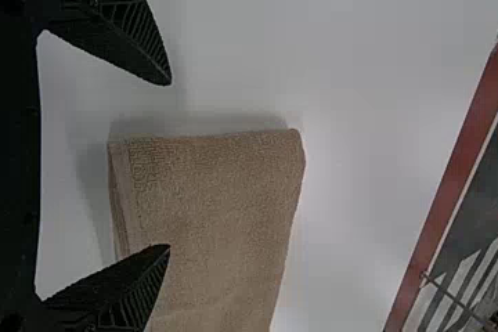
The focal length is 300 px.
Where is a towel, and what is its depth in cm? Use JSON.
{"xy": [213, 206], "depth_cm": 26.3}
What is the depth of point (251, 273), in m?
0.329
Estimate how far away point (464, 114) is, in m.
0.497
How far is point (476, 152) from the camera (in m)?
2.770
